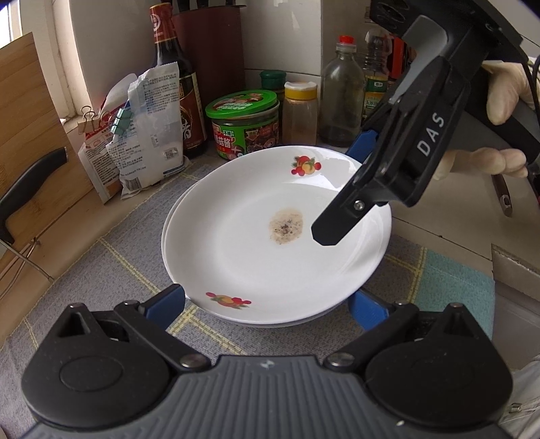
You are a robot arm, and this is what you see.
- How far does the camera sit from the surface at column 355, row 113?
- 33.7 cm
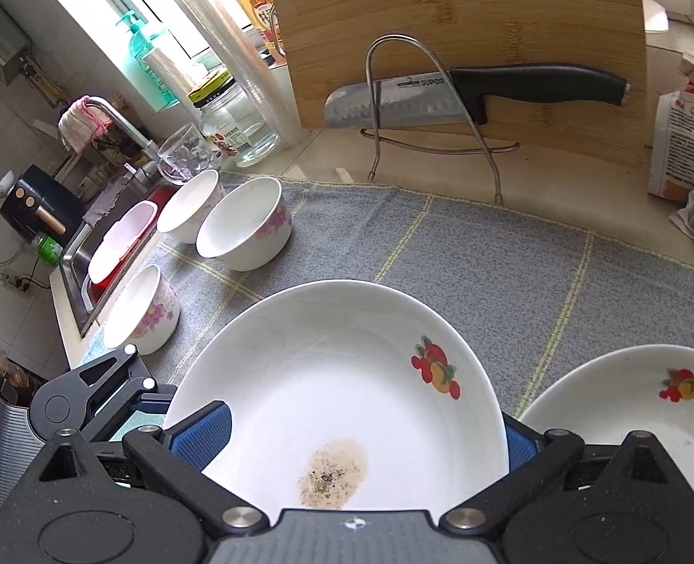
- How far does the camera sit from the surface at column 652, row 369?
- 14.4 cm
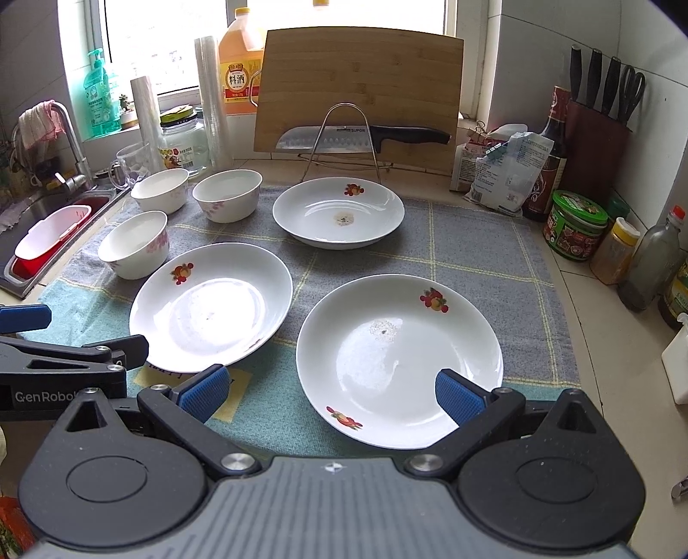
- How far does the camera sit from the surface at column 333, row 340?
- 29.5 cm
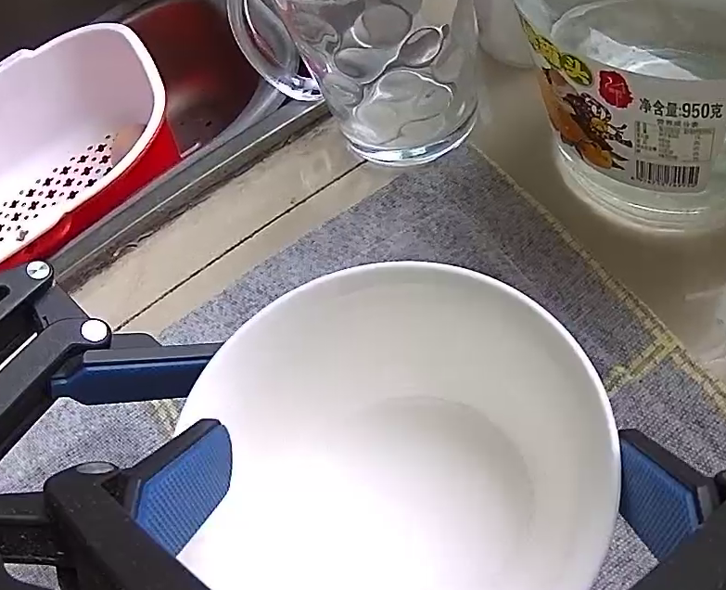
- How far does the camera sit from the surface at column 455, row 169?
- 27.2 cm
